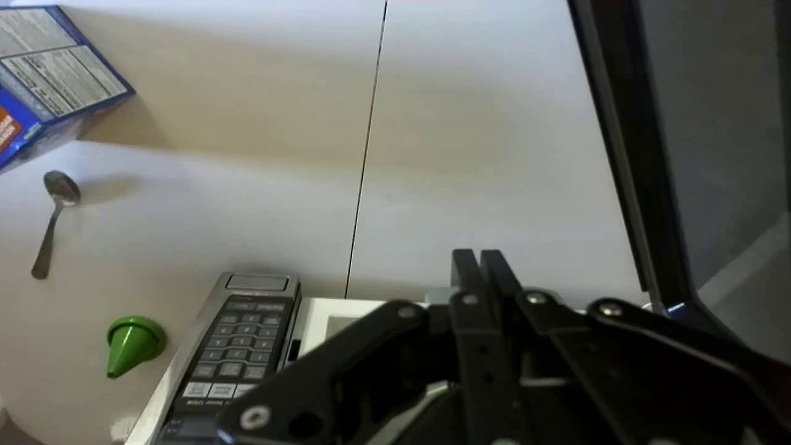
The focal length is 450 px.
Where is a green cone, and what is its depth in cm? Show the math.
Position in the image: (135, 342)
Edge pixels: (117, 319), (141, 363)
Apparent size = √((141 - 117)² + (363 - 319)²) = 50 px
Physical size ≈ 6.4 cm
Depth = focal length × physical size / apparent size = 450 × 6.4 / 50 = 57.6 cm
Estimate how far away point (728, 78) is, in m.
0.414
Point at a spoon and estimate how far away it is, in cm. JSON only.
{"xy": [62, 189], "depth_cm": 49.3}
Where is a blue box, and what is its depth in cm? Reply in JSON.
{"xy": [62, 80], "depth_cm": 36.9}
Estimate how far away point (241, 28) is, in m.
0.430
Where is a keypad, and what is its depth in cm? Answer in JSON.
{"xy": [238, 345], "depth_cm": 41.8}
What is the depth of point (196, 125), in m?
0.472
